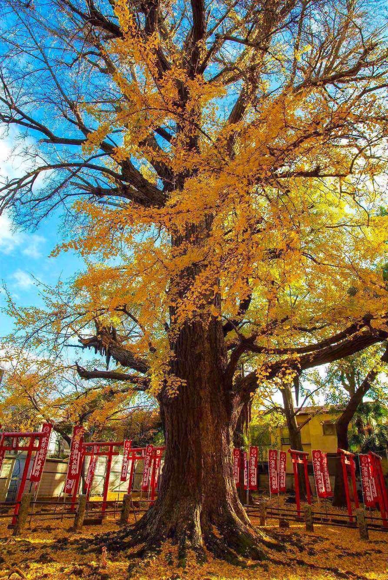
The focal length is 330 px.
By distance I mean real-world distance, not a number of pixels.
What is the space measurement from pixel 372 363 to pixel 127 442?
9403mm

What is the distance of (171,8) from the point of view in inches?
280

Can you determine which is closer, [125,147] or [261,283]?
[261,283]

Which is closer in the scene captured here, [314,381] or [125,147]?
[125,147]

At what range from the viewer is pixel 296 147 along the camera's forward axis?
341cm

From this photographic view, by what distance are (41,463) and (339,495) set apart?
11936 mm

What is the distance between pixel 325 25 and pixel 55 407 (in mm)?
10310

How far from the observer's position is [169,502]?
4859 millimetres

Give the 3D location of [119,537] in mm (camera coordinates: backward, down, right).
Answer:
(-4828, 3629, -1096)

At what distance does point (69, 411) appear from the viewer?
8.50 metres

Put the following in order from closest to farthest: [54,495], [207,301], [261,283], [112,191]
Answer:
[261,283], [207,301], [112,191], [54,495]

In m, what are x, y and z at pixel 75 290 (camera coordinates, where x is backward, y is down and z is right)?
(-6.95, 0.01, -2.50)

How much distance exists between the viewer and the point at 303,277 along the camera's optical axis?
437cm

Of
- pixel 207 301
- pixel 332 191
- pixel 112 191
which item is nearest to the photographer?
pixel 332 191

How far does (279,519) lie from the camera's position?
7855 millimetres

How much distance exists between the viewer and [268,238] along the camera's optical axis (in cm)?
402

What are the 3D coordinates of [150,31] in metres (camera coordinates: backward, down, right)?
(-6.42, -5.04, -0.86)

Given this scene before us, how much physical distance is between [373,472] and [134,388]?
7.02m

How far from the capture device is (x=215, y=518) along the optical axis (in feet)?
15.4

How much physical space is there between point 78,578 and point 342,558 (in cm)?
388

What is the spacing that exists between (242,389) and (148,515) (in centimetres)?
239

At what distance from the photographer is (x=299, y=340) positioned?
8102 mm

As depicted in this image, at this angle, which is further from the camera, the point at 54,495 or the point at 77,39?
the point at 54,495
